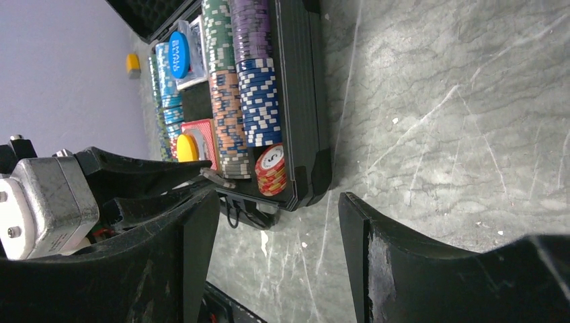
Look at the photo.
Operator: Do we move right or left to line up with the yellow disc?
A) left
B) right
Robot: A)
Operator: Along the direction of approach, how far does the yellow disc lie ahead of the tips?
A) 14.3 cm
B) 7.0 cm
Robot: A)
